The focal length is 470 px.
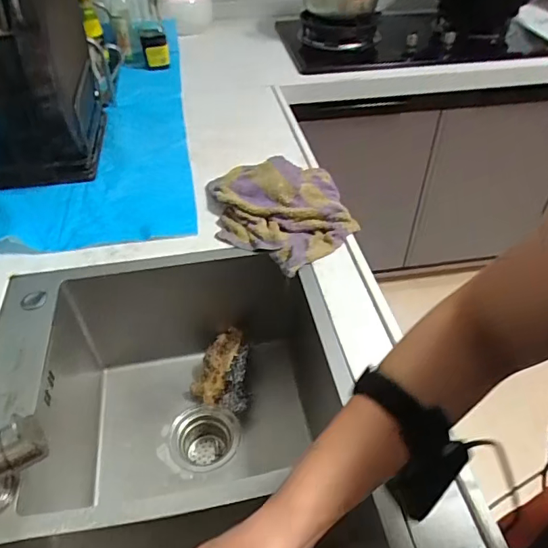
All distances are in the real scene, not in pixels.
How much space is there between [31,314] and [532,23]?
152.1cm

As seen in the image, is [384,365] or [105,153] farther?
[105,153]

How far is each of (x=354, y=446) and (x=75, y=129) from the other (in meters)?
0.676

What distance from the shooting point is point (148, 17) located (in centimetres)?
124.1

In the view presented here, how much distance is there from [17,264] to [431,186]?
121.3 cm

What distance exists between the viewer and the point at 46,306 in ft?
2.100

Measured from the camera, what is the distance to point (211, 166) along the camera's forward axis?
3.076ft

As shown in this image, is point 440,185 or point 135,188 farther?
point 440,185

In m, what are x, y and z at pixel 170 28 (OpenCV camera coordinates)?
(-0.289, -0.682, 1.310)

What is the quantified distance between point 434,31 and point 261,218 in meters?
0.994

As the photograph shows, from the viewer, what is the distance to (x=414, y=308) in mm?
1732

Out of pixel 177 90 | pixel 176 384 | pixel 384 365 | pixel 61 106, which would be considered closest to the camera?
pixel 384 365

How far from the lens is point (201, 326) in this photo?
31.67 inches

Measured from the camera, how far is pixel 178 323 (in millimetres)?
787

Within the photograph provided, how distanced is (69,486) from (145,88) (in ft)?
2.856

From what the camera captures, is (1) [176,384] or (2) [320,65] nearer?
(1) [176,384]

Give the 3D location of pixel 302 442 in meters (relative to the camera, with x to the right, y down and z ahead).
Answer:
(0.043, 0.262, 0.731)

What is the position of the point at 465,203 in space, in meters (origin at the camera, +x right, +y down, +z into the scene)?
(0.626, -0.232, 1.545)

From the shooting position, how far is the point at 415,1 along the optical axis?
1.511 meters

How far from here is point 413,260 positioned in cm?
169.3

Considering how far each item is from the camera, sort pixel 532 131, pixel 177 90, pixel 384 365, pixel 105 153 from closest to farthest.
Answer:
1. pixel 384 365
2. pixel 105 153
3. pixel 177 90
4. pixel 532 131

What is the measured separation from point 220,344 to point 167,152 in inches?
16.29

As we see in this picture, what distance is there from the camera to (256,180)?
30.33 inches
